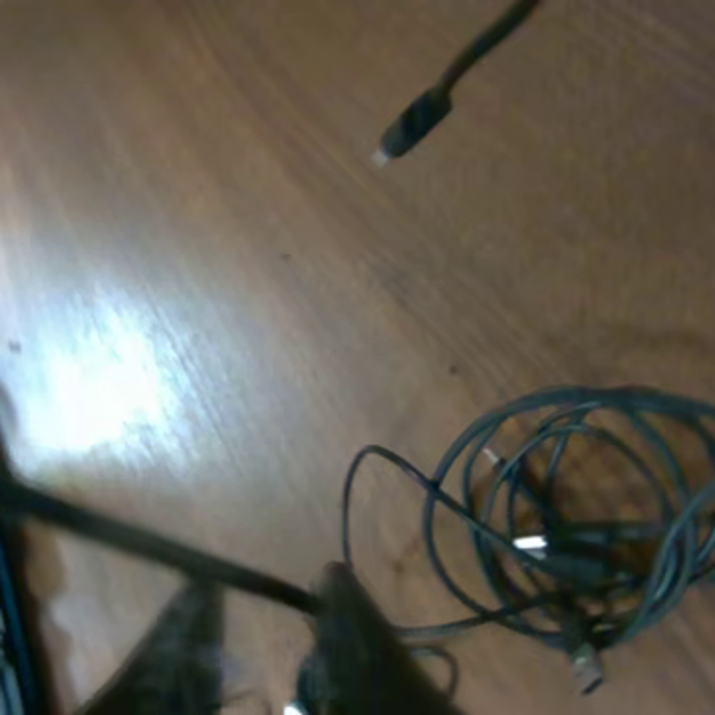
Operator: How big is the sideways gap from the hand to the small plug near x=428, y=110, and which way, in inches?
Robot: 3.3in right
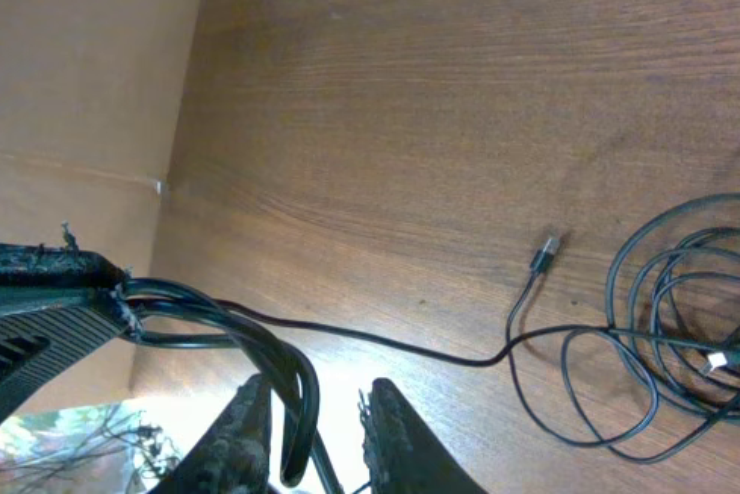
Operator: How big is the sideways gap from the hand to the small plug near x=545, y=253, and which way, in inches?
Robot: 6.7in right
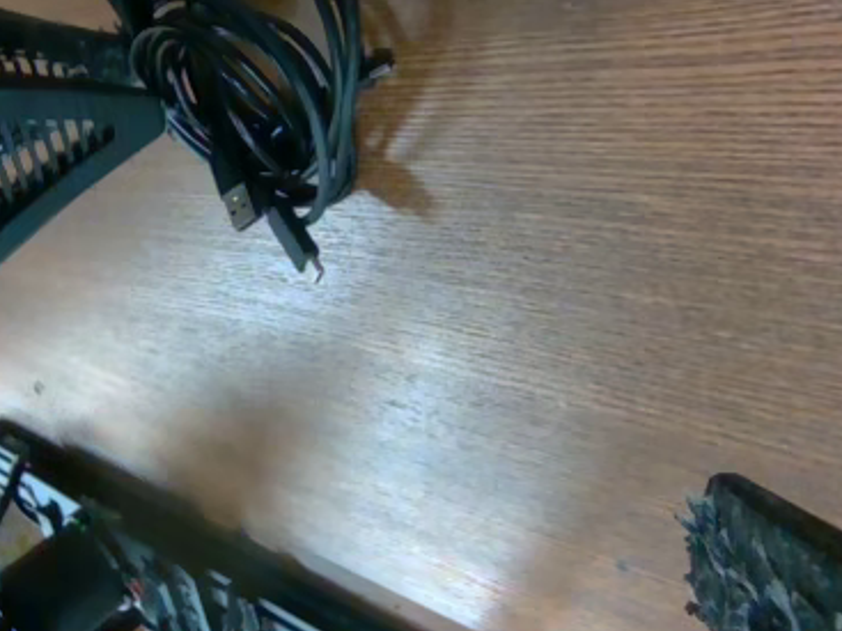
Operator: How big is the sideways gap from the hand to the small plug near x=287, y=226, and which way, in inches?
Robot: 0.8in left
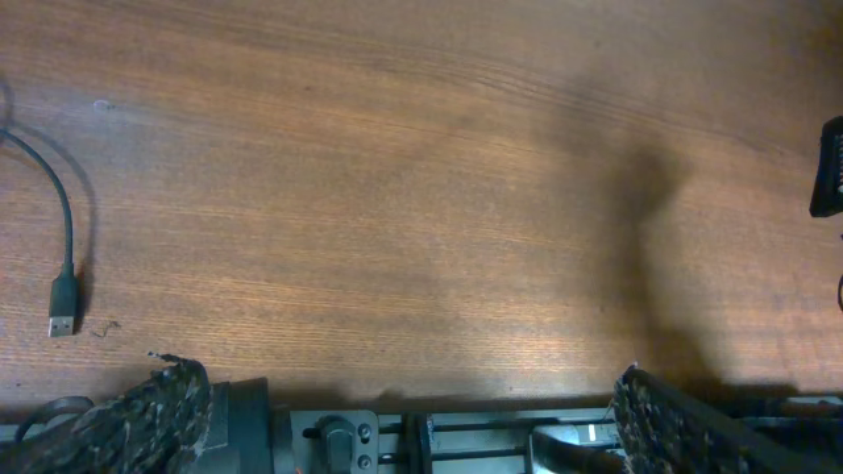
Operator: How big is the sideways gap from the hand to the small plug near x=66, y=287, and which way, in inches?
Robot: 9.5in left
